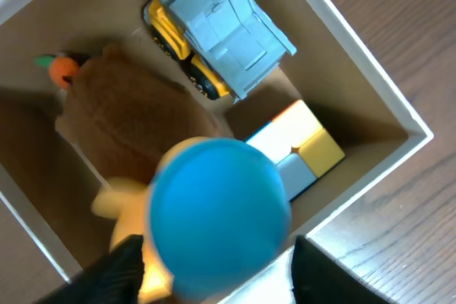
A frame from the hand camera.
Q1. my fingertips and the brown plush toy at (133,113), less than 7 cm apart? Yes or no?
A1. no

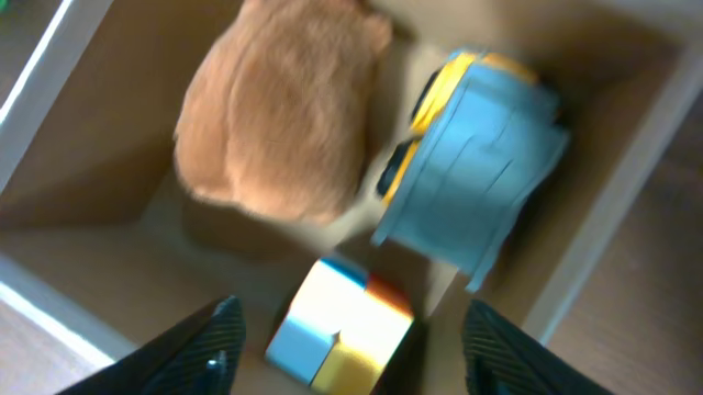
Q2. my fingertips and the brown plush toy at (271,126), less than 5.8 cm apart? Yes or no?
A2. no

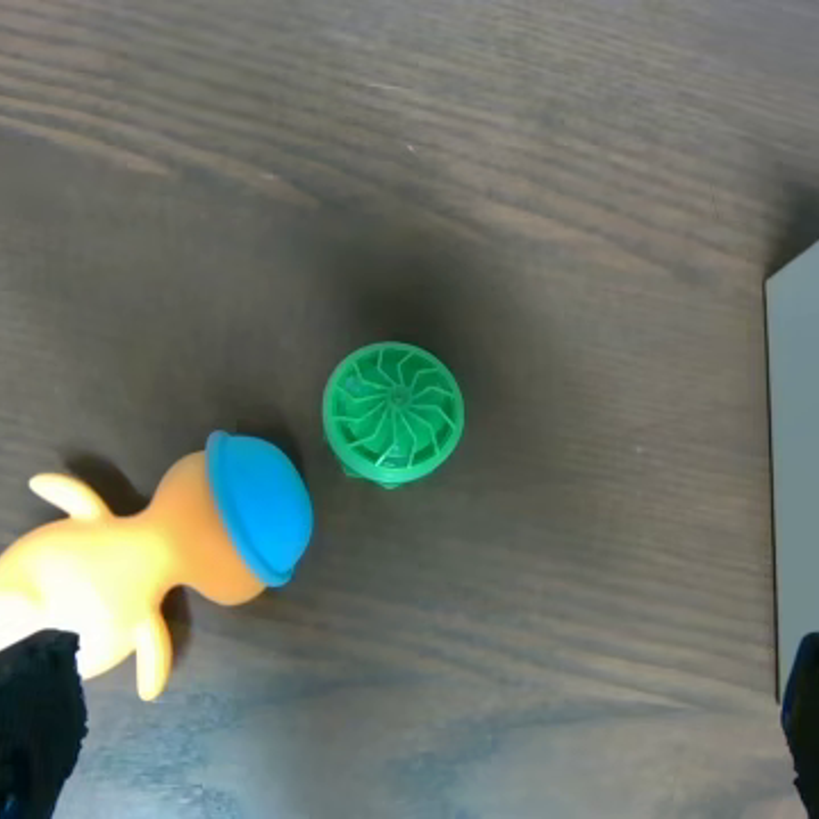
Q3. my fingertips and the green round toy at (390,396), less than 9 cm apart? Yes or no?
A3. no

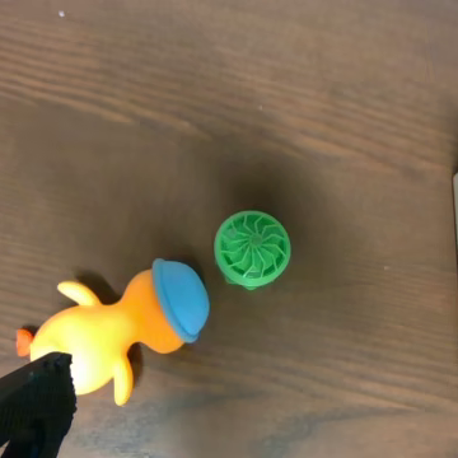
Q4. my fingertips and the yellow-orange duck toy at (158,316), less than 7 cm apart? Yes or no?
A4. no

